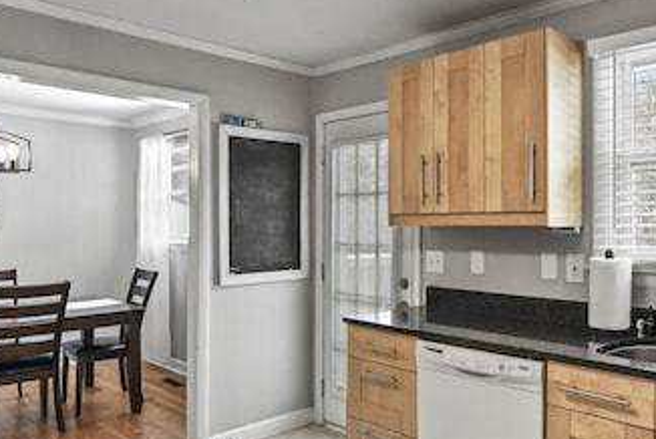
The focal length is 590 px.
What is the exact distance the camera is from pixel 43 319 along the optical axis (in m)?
4.35

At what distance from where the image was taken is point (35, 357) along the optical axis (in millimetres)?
4337

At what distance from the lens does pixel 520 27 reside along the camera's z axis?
2.94 m

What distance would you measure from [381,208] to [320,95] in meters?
0.98

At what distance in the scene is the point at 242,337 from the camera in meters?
3.87

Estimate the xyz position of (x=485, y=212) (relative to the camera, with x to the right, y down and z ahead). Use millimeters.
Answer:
(731, -32, 2639)

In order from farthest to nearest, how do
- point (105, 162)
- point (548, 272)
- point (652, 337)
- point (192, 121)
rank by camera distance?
point (105, 162), point (192, 121), point (548, 272), point (652, 337)

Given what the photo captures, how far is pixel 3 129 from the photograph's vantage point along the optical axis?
239 inches

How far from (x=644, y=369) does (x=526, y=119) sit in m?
1.14

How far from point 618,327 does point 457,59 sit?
1409 millimetres

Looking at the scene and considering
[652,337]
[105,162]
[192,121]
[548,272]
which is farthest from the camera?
[105,162]

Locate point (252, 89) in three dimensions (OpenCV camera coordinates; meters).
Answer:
(-0.46, -0.84, 3.94)

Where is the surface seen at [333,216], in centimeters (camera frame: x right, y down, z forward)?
(6, -2, 412)

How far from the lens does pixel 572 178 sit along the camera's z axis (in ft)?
8.31

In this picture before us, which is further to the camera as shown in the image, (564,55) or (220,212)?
(220,212)

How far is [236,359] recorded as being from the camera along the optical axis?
12.6 ft

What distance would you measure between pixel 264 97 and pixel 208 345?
1620mm

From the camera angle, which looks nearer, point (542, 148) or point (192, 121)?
point (542, 148)

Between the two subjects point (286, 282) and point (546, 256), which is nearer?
point (546, 256)

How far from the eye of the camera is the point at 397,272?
359cm

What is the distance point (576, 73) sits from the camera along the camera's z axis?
2576mm

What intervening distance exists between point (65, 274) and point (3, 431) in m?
2.32

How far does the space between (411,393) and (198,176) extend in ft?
6.15
